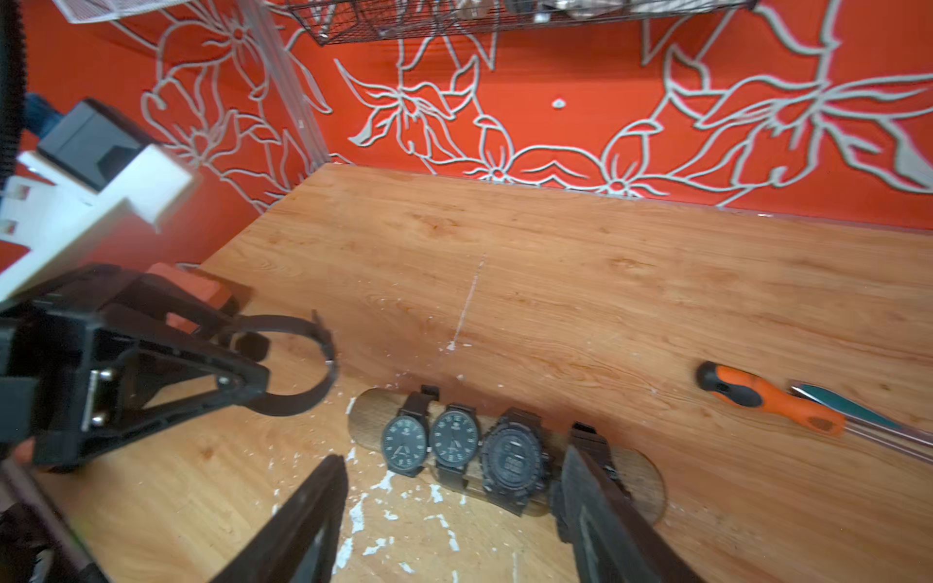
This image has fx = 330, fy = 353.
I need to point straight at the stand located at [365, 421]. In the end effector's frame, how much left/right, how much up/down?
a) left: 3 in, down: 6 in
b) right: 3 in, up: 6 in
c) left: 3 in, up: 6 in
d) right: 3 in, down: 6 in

a

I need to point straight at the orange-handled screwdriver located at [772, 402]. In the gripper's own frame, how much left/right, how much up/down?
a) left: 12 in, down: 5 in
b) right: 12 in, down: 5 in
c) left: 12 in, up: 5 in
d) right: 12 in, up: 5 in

b

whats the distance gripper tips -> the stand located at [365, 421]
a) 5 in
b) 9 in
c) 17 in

b

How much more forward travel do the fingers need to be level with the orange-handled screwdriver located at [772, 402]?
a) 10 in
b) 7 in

b

